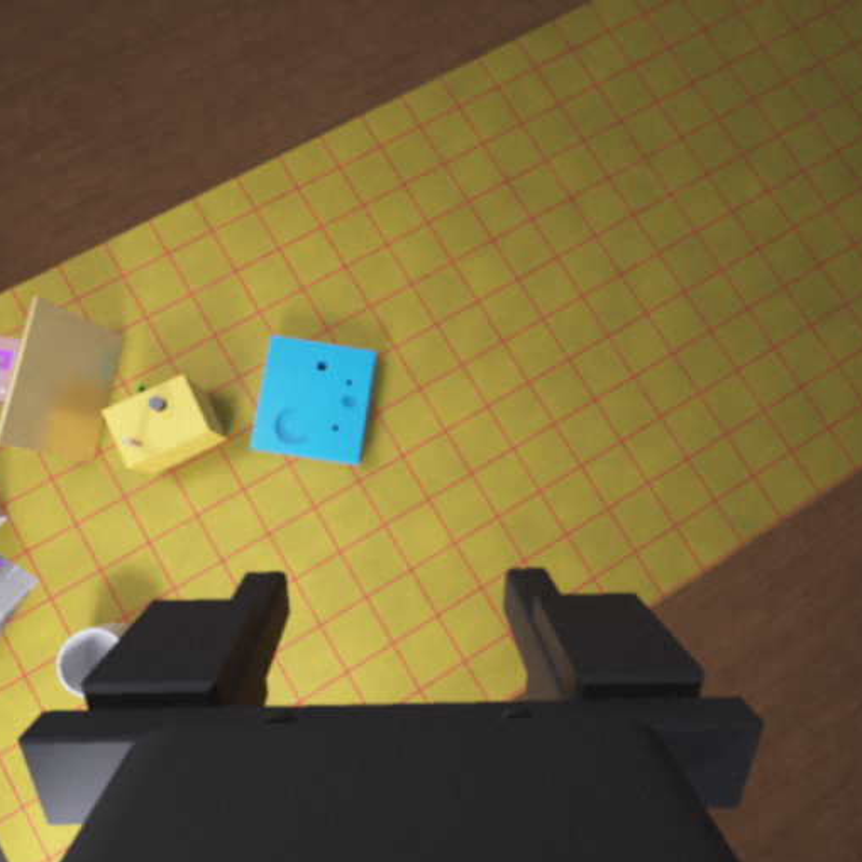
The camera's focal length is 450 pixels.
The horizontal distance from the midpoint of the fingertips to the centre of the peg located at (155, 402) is 235 mm.
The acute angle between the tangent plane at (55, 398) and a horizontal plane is 61°.
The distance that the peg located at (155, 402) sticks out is 7 mm.
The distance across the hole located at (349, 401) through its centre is 13 mm.
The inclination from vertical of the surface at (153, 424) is 90°.
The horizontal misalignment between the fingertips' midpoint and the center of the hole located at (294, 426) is 142 mm.
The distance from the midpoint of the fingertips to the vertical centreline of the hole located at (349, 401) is 139 mm.
